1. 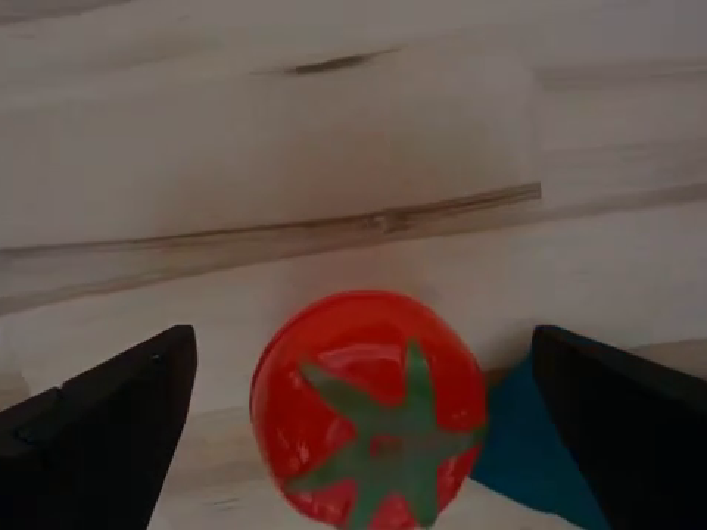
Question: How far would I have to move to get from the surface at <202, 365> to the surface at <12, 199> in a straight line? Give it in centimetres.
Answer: Going straight from the surface at <202, 365> to the surface at <12, 199> covers 6.9 cm.

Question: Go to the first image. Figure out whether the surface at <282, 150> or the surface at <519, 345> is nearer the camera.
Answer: Checking the surface at <519, 345> against the surface at <282, 150>, the one with less depth is the surface at <282, 150>.

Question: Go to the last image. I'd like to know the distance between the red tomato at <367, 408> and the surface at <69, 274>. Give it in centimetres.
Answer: The actual distance between the red tomato at <367, 408> and the surface at <69, 274> is close to 9.2 cm.

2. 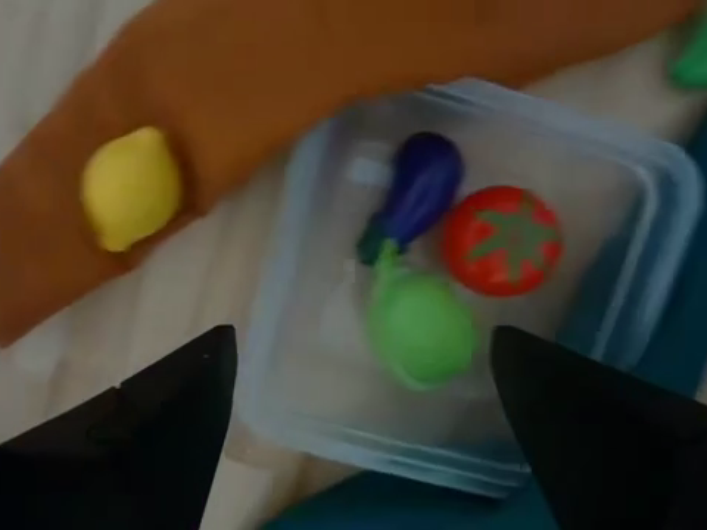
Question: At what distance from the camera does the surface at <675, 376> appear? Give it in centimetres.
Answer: From the viewpoint of this photo, the surface at <675, 376> is 22.7 cm away.

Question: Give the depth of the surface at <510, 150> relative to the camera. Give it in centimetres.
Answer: The depth at the surface at <510, 150> is 26.9 cm.

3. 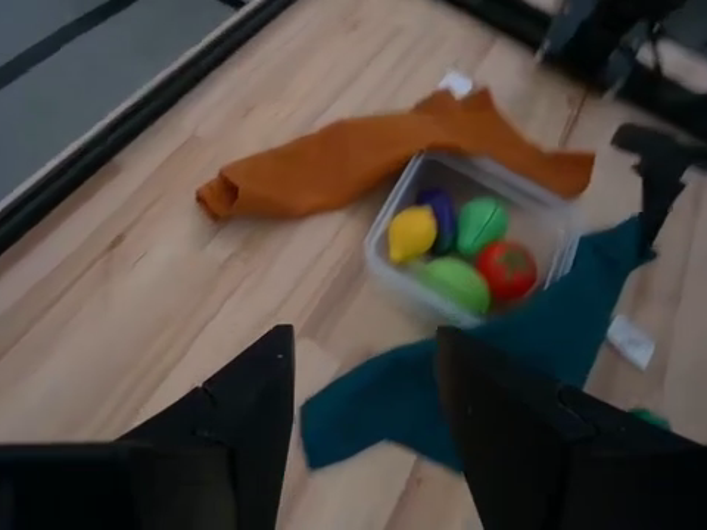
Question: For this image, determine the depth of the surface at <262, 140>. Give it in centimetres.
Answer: From where the picture was taken, the surface at <262, 140> is about 51.2 cm away.

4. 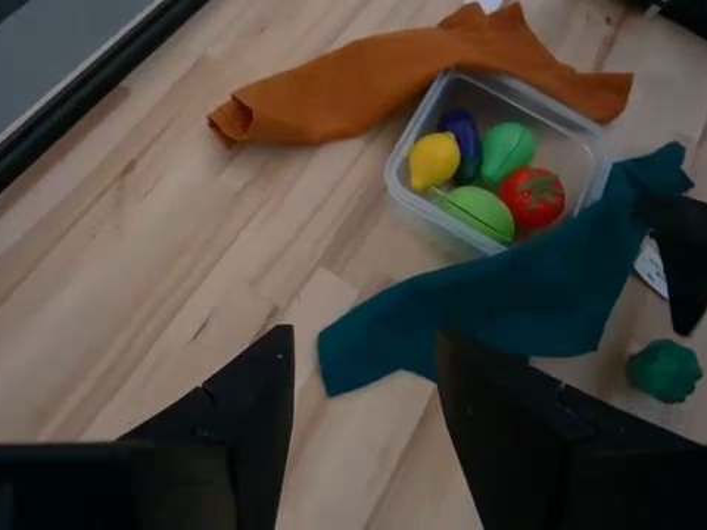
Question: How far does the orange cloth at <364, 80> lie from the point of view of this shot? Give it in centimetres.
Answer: The orange cloth at <364, 80> has a depth from the camera of 46.1 cm.

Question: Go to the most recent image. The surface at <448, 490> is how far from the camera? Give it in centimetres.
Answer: The estimated depth of the surface at <448, 490> from the camera is 37.2 cm.

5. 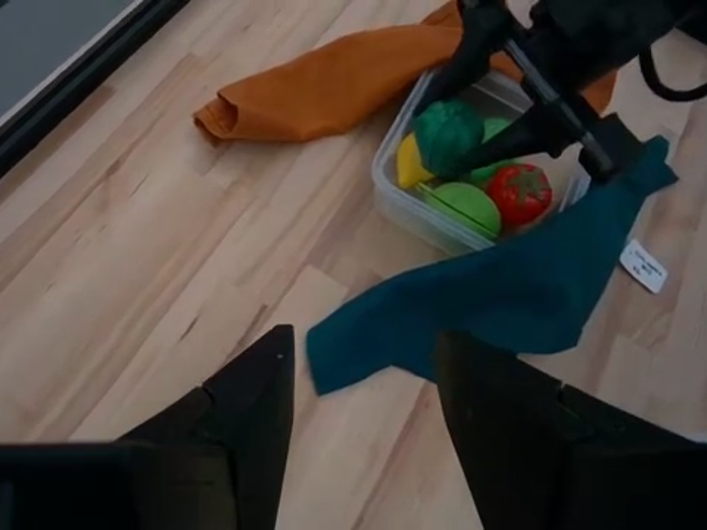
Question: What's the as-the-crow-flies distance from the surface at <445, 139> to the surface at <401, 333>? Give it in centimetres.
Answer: A straight line from the surface at <445, 139> to the surface at <401, 333> would be 15.4 cm long.

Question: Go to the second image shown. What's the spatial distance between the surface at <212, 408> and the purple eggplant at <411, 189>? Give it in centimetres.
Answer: Going straight from the surface at <212, 408> to the purple eggplant at <411, 189> covers 16.9 cm.

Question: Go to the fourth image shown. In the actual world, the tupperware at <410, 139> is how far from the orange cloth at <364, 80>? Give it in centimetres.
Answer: Going straight from the tupperware at <410, 139> to the orange cloth at <364, 80> covers 10.0 cm.

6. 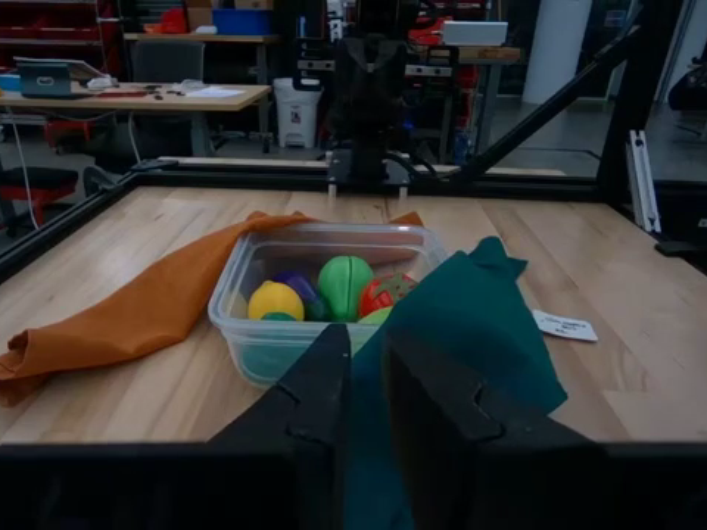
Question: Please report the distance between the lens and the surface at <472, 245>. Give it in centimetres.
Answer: The depth of the surface at <472, 245> is 58.7 cm.

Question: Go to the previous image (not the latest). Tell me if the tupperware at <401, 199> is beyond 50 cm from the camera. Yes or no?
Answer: no

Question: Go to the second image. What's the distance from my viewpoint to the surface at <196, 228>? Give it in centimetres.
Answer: The range from the camera to the surface at <196, 228> is 25.5 cm.

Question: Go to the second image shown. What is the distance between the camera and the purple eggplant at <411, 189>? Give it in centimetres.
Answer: Relative to the camera, the purple eggplant at <411, 189> sits at a depth of 23.4 cm.

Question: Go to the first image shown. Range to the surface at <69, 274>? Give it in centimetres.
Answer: The surface at <69, 274> has a depth from the camera of 12.8 cm.

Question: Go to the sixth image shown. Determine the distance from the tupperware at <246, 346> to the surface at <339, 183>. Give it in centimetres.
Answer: The actual distance between the tupperware at <246, 346> and the surface at <339, 183> is close to 47.6 cm.

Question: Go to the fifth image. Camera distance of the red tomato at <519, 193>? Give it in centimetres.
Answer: Looking through the camera, the red tomato at <519, 193> is about 42.7 cm away.

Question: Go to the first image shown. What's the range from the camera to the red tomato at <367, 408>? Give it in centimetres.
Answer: The red tomato at <367, 408> appears at a camera distance of 9.6 cm.

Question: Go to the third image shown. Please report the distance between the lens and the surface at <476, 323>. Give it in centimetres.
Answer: The depth at the surface at <476, 323> is 38.5 cm.

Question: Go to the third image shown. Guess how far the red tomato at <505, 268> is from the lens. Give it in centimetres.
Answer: The camera sees the red tomato at <505, 268> at a depth of 44.5 cm.

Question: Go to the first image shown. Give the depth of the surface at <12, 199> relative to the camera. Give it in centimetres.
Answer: In camera coordinates, the surface at <12, 199> has a depth of 12.1 cm.

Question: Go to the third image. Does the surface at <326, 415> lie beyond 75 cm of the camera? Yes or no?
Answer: no

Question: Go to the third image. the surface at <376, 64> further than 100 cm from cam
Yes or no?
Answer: no

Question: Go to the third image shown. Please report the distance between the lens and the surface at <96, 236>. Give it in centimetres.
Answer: Measured from the camera, the surface at <96, 236> is 41.7 cm away.

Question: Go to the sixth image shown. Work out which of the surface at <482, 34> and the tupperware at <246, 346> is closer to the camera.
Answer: In the depth comparison of the surface at <482, 34> and the tupperware at <246, 346>, the closer one is the tupperware at <246, 346>.

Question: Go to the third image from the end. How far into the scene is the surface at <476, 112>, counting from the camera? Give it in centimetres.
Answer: The surface at <476, 112> has a depth from the camera of 48.1 cm.

